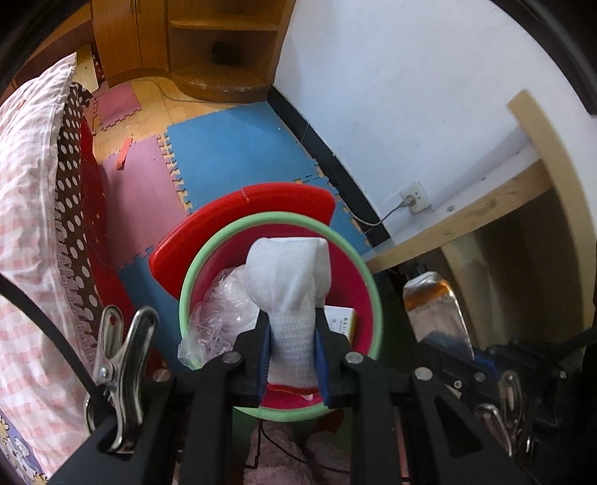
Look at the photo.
In terms of distance to the camera, between the red lid at (261, 201) and the soft white knitted sock at (287, 272) the larger belongs to the red lid.
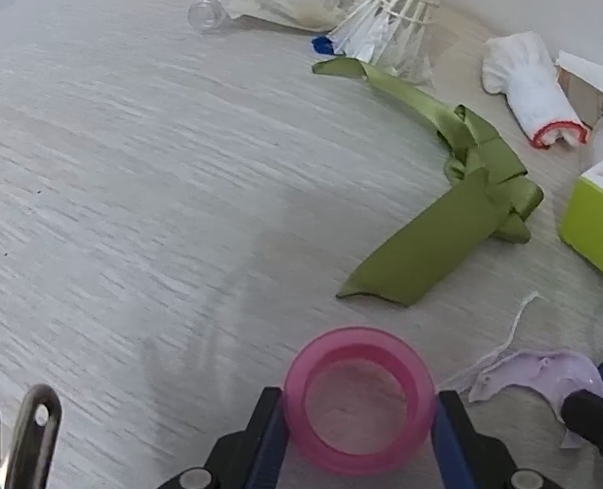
In terms of distance to the camera, between the point at (365, 42) and the table at (63, 164) the larger belongs to the point at (365, 42).
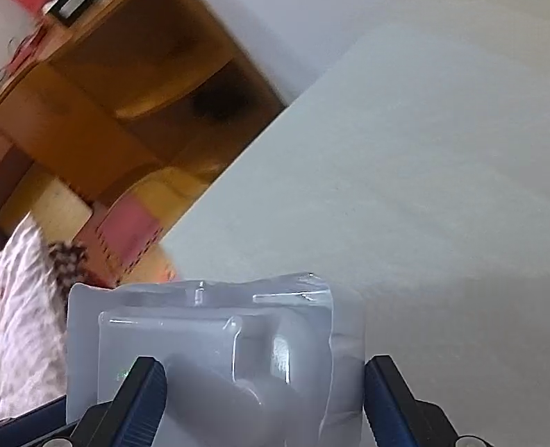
In terms of distance to the camera, between the pink blanket at (7, 316) and the pack at (223, 386) the larger belongs to the pink blanket.
